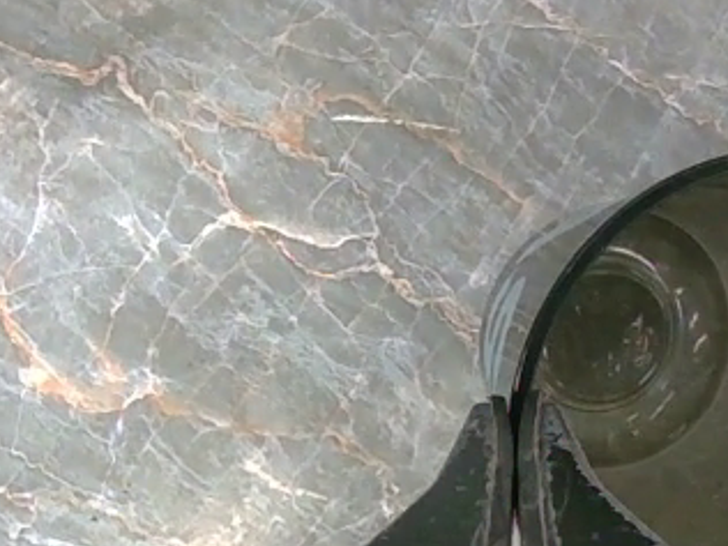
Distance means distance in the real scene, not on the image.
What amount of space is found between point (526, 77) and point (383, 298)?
74 millimetres

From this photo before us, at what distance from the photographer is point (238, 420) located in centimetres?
28.2

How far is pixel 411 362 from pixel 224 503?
0.064m

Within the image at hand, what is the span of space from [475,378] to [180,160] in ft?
0.327

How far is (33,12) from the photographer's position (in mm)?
269

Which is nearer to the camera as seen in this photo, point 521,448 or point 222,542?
point 521,448

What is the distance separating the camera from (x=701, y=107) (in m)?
0.280

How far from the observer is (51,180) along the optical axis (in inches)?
10.76

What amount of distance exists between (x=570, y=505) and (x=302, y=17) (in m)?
0.200

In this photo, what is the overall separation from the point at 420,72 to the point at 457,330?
7.2 centimetres

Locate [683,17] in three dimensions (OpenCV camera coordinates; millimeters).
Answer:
(92, -74, 278)

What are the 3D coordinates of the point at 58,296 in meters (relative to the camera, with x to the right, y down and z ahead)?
(-0.078, 0.006, 0.276)

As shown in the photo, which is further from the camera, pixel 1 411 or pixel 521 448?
pixel 1 411

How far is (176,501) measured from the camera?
28.3 centimetres

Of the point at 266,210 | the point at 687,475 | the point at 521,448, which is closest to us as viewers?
the point at 521,448

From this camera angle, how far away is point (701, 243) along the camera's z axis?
0.204 meters

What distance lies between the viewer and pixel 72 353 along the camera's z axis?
278mm

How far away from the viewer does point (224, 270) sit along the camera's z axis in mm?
278

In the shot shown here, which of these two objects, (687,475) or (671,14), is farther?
(671,14)

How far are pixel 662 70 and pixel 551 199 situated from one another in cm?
4.9

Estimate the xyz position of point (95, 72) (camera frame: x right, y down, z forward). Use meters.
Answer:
(-0.067, -0.051, 0.271)

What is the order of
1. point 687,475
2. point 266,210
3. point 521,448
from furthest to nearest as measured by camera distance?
point 266,210 > point 687,475 > point 521,448

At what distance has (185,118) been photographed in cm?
27.4
